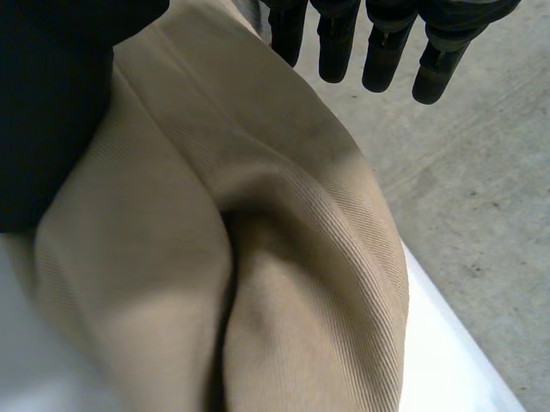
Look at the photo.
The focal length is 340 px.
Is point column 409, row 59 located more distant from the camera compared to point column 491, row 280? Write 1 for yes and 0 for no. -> 1
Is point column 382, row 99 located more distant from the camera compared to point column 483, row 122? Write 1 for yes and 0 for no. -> 1
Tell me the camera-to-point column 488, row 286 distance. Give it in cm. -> About 58.3 cm.
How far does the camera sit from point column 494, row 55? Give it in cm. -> Somewhere near 61.2 cm.
